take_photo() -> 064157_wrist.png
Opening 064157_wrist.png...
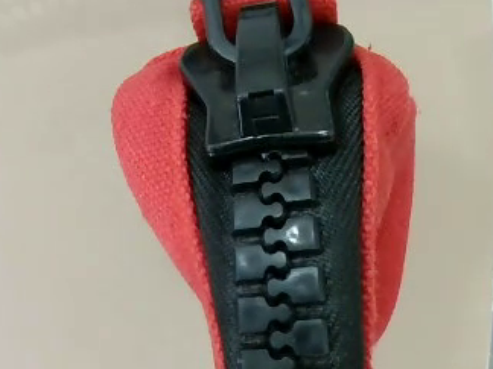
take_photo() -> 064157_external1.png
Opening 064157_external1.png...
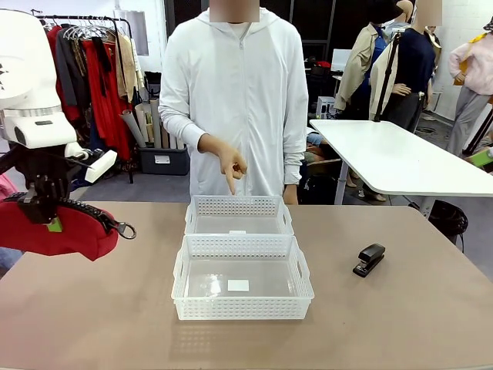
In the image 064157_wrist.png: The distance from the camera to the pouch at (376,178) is 9.5 centimeters.
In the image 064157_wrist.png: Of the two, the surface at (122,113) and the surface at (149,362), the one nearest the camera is the surface at (122,113).
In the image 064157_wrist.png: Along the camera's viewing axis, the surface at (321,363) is 7.5 centimeters out.
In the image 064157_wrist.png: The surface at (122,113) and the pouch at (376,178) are 5.2 centimeters apart.
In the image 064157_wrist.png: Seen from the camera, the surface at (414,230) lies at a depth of 34.5 centimeters.
